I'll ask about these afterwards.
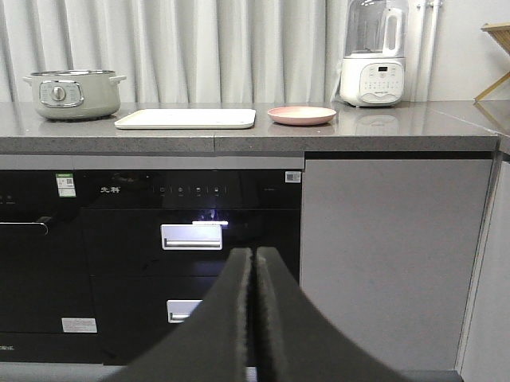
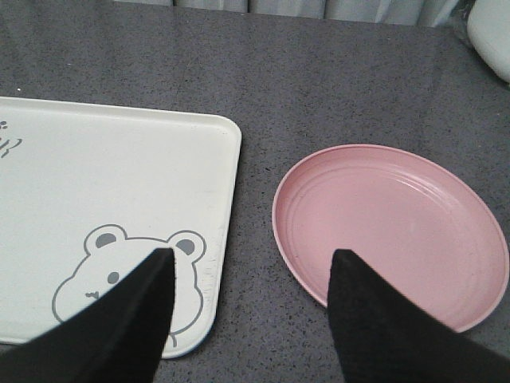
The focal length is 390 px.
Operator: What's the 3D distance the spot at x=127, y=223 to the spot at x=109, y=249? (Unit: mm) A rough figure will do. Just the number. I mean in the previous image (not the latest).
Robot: 95
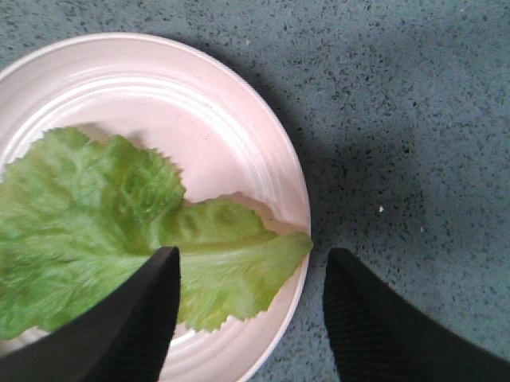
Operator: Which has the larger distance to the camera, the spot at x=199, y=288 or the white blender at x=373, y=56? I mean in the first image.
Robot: white blender at x=373, y=56
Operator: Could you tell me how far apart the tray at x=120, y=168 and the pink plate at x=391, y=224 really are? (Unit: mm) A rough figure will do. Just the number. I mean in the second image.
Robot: 270
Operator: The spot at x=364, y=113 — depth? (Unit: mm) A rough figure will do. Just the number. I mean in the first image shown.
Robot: 1273
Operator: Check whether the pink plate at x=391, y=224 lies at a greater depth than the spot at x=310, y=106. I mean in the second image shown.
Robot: nope
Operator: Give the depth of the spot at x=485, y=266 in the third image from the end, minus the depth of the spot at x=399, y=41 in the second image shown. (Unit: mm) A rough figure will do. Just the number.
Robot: 411
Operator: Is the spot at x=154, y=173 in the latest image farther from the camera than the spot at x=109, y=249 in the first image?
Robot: nope
